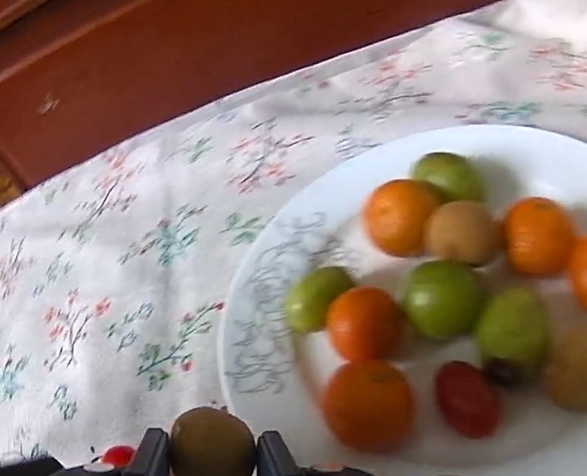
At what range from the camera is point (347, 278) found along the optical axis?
23.0 cm

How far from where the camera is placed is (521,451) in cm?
17.0

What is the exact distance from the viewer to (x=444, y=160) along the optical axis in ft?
0.81

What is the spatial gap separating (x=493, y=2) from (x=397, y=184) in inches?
8.25

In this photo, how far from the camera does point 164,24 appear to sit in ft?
1.13

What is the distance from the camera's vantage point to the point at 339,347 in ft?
0.68

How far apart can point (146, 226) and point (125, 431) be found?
0.468 feet

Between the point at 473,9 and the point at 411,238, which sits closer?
the point at 411,238

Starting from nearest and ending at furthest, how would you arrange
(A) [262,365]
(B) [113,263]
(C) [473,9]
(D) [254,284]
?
(A) [262,365], (D) [254,284], (B) [113,263], (C) [473,9]

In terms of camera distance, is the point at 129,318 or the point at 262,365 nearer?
the point at 262,365

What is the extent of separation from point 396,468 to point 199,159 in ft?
0.79

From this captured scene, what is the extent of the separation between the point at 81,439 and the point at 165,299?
0.09 metres

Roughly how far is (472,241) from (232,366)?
0.358ft

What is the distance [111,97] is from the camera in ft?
1.23

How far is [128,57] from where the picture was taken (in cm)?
35.6

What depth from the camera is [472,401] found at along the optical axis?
0.575 ft

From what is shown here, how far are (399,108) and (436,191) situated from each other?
0.10m

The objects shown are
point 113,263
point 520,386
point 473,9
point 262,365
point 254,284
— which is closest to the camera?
point 520,386

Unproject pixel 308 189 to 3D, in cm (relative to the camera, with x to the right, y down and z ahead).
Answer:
(0.8, -2.5, 28.9)

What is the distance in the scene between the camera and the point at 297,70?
0.38 meters

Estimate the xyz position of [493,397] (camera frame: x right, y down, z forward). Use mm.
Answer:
(68, 51, 174)

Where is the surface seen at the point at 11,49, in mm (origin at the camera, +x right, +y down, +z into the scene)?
(-185, -135, 333)

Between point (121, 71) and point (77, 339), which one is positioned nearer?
point (77, 339)
